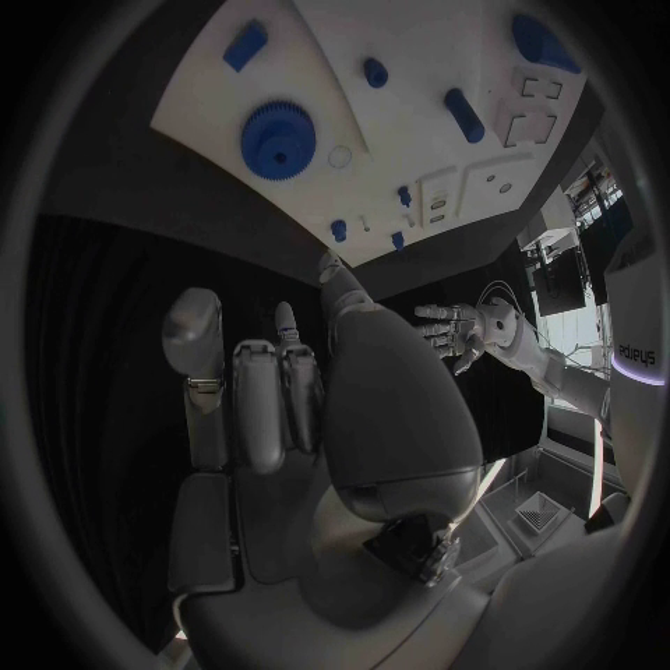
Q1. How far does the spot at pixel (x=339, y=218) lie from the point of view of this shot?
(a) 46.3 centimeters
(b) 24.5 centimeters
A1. (b)

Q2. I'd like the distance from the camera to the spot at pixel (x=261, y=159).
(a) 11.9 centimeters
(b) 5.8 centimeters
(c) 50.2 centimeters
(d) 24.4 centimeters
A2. (a)

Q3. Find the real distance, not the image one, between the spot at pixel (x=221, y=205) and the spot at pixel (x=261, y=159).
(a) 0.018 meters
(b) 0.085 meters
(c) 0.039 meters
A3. (b)

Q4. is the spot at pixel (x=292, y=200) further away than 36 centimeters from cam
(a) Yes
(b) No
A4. (b)

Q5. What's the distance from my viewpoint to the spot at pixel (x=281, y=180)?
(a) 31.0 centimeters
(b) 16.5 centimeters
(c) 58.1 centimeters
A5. (b)

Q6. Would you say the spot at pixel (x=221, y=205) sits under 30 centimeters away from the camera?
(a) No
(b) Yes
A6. (b)

